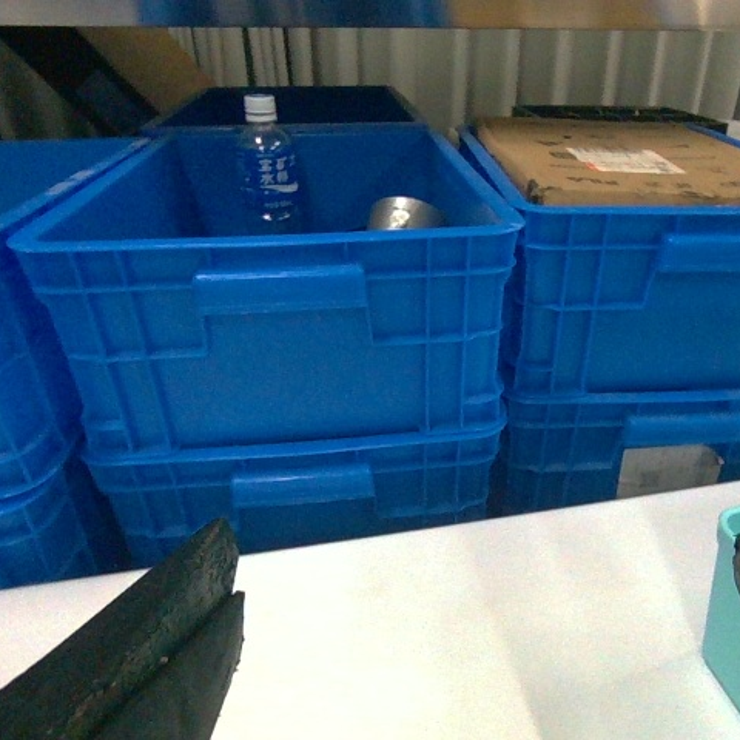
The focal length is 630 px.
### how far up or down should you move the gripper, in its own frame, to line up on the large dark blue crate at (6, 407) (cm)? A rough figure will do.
13cm down

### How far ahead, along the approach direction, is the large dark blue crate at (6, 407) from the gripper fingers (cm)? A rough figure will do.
around 25cm

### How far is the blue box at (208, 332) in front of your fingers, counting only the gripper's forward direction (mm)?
around 287mm

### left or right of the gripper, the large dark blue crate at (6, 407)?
left

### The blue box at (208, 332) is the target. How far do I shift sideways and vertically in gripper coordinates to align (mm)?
155mm left, then 104mm down

